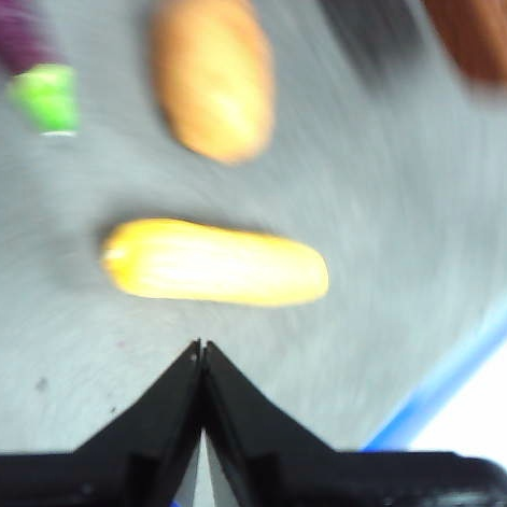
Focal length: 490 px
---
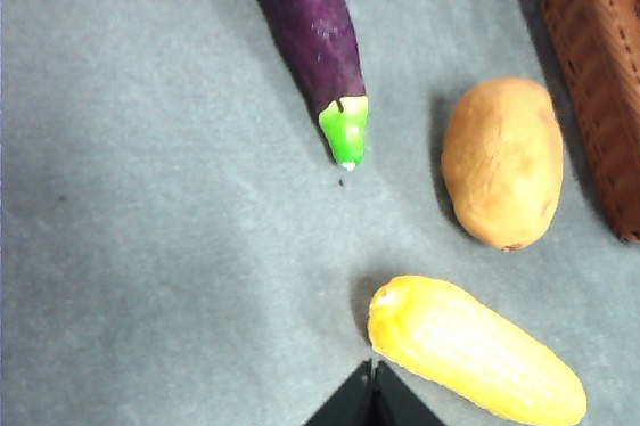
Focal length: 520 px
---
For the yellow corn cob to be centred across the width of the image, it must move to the left.
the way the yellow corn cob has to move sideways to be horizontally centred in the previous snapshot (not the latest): right.
